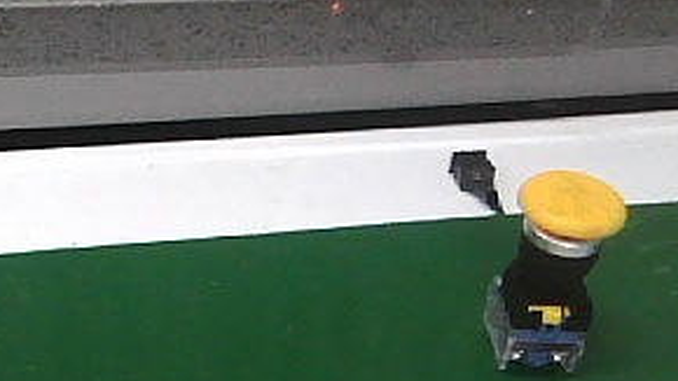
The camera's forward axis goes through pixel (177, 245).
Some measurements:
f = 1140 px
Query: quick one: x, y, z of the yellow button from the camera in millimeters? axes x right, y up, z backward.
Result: (143, 15, -414)
